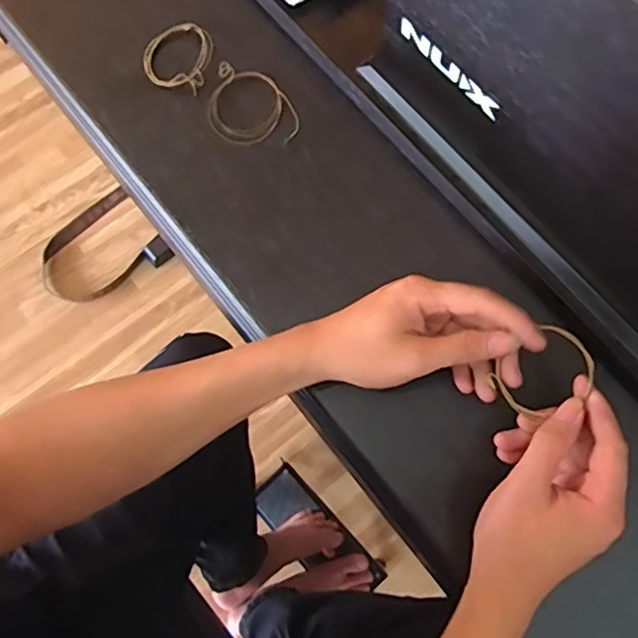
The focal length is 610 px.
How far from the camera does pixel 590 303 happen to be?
0.42m

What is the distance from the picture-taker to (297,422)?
1.17 m

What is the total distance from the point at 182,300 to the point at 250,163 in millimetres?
789

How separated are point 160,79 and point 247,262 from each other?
0.18 meters

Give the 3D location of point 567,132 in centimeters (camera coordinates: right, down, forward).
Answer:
(15.3, -11.5, 37.8)

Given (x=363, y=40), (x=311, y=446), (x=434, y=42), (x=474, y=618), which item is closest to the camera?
(x=474, y=618)

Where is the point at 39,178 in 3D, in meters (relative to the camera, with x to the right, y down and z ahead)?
(-0.604, -0.304, 1.323)

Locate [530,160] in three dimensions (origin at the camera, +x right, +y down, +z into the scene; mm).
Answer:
(148, -111, 429)

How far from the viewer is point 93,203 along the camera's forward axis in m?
1.32

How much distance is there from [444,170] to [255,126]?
0.524 ft

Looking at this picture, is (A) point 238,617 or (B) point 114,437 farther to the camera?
(A) point 238,617

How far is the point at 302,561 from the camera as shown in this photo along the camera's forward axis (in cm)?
95.2

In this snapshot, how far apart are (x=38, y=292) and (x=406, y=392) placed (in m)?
1.01

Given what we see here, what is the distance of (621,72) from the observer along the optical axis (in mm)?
313

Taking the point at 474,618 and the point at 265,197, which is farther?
the point at 265,197

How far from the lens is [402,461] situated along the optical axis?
0.46m

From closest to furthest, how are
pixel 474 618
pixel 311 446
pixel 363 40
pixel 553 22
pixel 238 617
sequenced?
pixel 553 22, pixel 474 618, pixel 363 40, pixel 238 617, pixel 311 446

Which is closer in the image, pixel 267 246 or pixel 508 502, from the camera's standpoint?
pixel 508 502

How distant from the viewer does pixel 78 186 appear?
1326 millimetres

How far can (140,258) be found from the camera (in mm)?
1250

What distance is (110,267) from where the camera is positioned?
125.7 cm

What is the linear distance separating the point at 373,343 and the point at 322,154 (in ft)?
0.58

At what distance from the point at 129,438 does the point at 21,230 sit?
3.445ft
